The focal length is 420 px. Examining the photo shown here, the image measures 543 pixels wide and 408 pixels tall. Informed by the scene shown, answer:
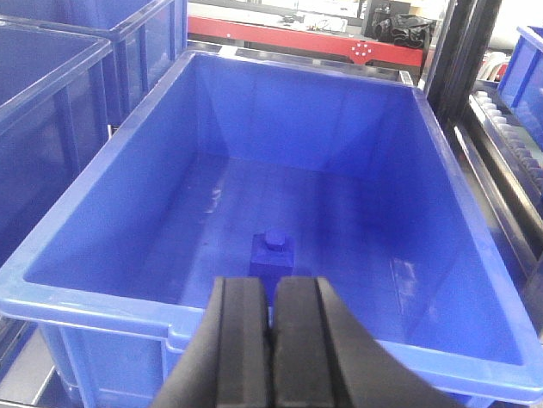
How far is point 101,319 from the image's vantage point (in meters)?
0.27

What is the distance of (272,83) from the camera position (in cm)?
64.4

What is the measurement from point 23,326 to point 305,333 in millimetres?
449

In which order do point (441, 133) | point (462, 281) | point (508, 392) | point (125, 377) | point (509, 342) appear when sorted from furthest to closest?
point (441, 133), point (462, 281), point (125, 377), point (509, 342), point (508, 392)

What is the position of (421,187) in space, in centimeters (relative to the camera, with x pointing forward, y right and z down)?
(50.6, 17.8, -2.0)

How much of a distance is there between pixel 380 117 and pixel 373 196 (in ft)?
0.41

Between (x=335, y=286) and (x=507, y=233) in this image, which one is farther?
(x=507, y=233)

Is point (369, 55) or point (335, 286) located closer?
point (335, 286)

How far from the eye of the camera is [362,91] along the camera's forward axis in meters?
0.64

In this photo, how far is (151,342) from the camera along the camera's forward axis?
0.29 meters

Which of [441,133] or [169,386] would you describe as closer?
[169,386]

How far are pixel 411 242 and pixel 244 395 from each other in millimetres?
467

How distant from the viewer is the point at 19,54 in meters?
0.66

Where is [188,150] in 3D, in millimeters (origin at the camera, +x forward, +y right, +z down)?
(657, -128, -84)

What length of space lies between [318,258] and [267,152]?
0.751 feet

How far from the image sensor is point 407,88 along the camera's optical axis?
0.62 metres

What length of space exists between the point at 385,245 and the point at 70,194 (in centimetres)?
40.2

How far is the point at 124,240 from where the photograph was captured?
440mm

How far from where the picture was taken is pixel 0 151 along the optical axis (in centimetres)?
44.6

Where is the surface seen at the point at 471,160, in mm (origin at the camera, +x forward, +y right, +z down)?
(833, 389, -85)

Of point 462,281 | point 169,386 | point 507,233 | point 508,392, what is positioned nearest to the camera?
point 169,386

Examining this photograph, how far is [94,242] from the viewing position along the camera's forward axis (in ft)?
1.23

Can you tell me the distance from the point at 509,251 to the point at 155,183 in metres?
0.52
